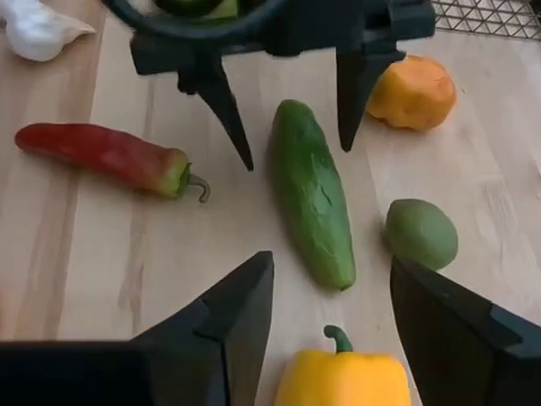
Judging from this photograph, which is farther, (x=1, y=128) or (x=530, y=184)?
(x=530, y=184)

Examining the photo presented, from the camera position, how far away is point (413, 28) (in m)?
0.22

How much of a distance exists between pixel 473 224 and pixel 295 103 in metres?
0.19

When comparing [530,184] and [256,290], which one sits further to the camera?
[530,184]

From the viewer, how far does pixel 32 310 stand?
240mm

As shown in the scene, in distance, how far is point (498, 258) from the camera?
300 mm

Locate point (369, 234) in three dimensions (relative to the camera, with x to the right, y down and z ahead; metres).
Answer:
(0.081, 0.025, 0.294)

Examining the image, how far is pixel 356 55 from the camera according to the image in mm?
232

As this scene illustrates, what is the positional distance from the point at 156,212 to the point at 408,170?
0.722ft

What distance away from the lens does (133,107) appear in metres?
0.32

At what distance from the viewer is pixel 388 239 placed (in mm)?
281

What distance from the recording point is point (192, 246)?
27.1 cm

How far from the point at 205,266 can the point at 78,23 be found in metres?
0.24

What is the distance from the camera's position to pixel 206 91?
219 millimetres

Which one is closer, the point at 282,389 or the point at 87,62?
the point at 282,389

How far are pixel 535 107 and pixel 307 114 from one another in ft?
0.96

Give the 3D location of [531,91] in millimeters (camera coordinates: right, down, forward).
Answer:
(307, -131, 402)
